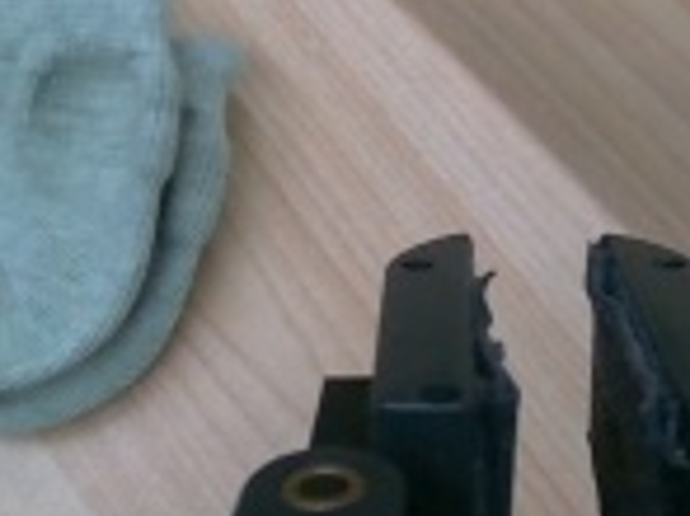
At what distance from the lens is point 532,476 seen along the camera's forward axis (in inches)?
6.19

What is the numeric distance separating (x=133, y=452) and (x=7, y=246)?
0.040 m

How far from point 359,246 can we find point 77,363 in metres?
0.049

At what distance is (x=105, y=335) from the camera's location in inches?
6.54

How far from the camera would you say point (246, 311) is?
172 mm

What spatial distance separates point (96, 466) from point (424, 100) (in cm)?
8.2

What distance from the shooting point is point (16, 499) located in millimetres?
170

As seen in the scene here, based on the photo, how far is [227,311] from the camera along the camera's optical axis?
0.173 meters

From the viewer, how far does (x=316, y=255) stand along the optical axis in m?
0.172

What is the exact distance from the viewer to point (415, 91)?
0.581 ft

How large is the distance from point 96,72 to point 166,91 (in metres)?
0.013

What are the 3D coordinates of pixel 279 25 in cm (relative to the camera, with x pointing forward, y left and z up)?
(18.5, 1.1, 4.2)

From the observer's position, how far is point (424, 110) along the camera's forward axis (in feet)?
0.578

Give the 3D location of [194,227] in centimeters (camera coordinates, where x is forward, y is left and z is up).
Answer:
(17.4, 2.4, 0.5)

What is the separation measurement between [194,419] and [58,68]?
6.5 centimetres

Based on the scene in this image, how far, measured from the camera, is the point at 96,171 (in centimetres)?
17.3

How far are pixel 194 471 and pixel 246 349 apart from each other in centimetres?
2.1

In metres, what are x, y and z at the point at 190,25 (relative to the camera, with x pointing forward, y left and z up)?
(0.188, 0.027, 0.042)
